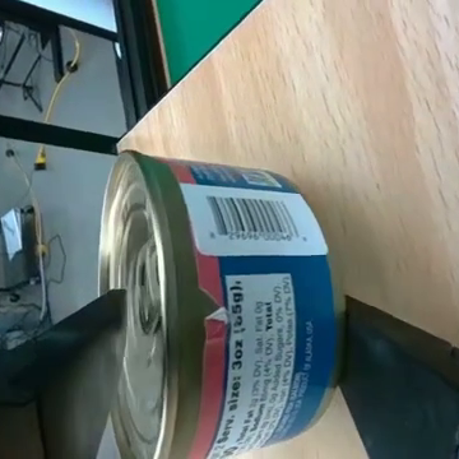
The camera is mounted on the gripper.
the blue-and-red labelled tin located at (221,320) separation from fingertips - 2.6 cm
